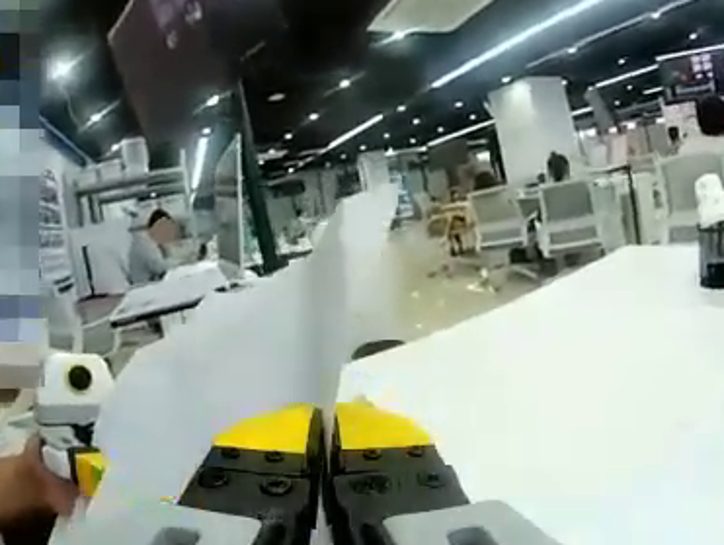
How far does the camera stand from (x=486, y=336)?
617 millimetres

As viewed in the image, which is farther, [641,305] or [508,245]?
[508,245]

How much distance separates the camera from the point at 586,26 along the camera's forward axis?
12.248ft

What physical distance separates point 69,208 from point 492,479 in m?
4.943

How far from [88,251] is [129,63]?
386.5 centimetres

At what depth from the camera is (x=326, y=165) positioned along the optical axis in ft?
14.823

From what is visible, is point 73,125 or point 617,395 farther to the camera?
point 73,125

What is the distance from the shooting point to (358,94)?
183.06 inches

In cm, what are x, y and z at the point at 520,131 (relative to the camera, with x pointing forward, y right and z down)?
(493.2, 213.2, -178.9)

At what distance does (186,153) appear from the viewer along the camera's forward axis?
14.232ft

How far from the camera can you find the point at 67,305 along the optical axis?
2250mm

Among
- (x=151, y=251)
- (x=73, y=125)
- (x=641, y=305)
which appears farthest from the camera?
(x=73, y=125)

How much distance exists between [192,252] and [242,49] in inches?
143.39

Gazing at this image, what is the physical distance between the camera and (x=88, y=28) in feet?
7.463

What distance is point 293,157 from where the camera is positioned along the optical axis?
14.502 feet

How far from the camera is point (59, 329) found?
219.6cm

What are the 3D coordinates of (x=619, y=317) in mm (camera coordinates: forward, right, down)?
(533, 390, 79)

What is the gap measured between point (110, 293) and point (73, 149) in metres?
1.940

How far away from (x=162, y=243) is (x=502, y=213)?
3.117 meters

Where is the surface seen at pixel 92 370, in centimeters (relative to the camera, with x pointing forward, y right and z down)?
(29.3, -22.8, 9.2)

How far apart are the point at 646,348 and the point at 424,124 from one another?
479.1 cm

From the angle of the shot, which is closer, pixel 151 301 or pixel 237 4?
pixel 237 4

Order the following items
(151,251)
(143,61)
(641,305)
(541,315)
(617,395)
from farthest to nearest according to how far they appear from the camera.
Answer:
(151,251) → (143,61) → (541,315) → (641,305) → (617,395)
